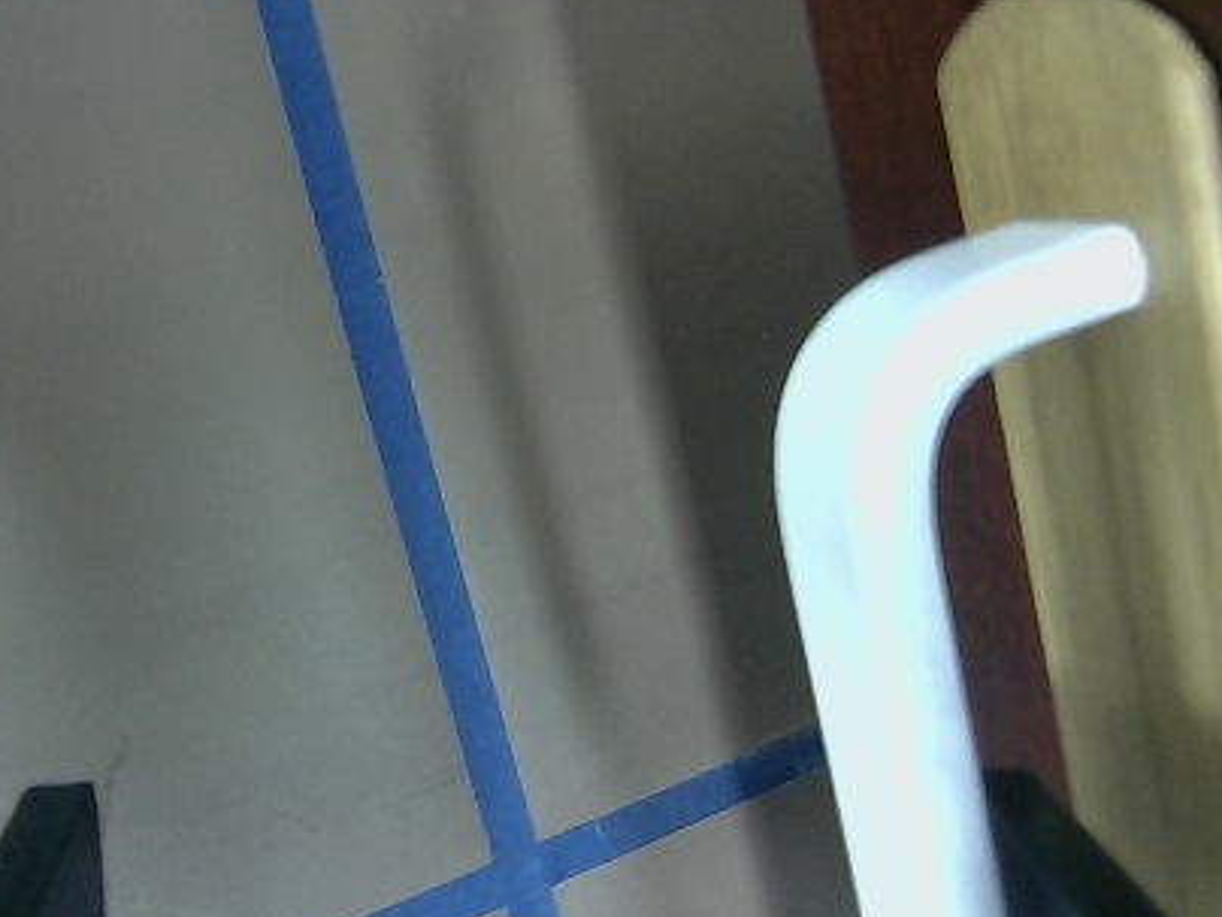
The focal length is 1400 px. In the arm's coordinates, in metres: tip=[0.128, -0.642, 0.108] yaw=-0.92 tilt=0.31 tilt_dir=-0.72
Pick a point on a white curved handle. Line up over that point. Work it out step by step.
White curved handle: pixel (878, 373)
Going straight down, the gripper lands at: (297, 580)
Gap right in the picture ≈ 0.023 m
Gap up in the picture ≈ 0.052 m
Picture right, in the arm's axes = (cos(yaw), sin(yaw)) = (cos(-0.92), sin(-0.92)) = (0.606, -0.796)
Picture up, in the arm's axes = (-sin(yaw), cos(yaw)) = (0.796, 0.606)
Move = gap right × picture right + gap up × picture up = 0.023 × (0.606, -0.796) + 0.052 × (0.796, 0.606) = (0.055, 0.013) m
New position = tip + move = (0.128, -0.642) + (0.055, 0.013) = (0.183, -0.629) m
Length of the move = √(0.055² + 0.013²) = 0.057 m
Lined up before moving (within 0.02 m)? 0.057 ≥ 0.02, so no
